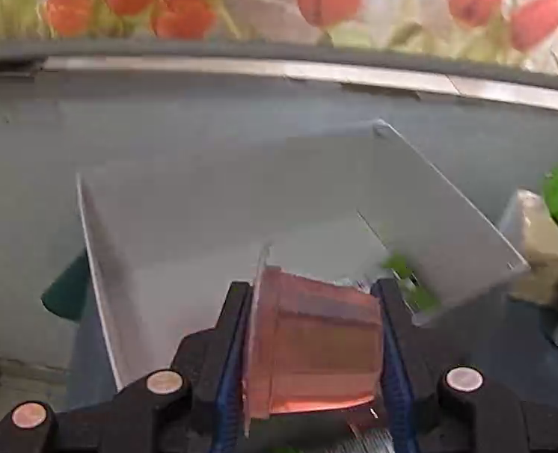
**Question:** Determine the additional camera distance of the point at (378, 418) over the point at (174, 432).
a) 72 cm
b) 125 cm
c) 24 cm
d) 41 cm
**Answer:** c)

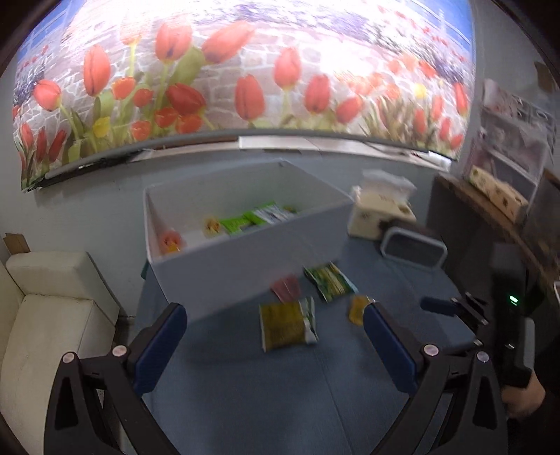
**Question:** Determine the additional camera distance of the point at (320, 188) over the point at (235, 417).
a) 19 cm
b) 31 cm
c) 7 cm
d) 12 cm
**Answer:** a)

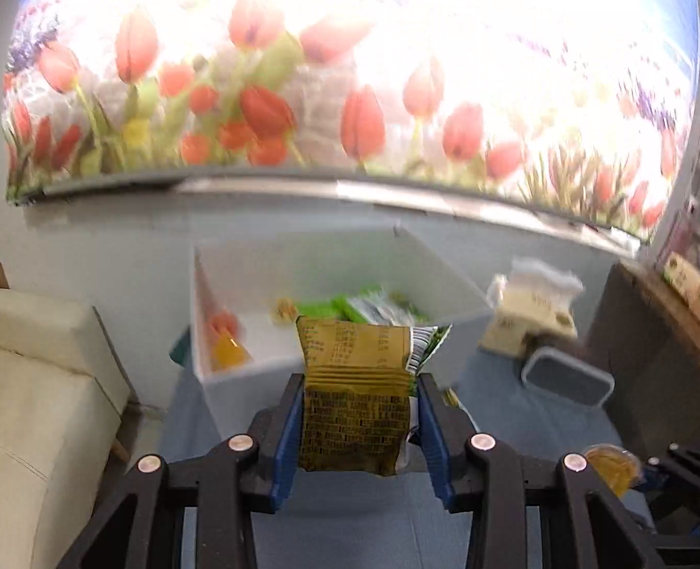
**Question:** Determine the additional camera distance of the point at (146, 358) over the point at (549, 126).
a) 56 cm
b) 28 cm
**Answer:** b)

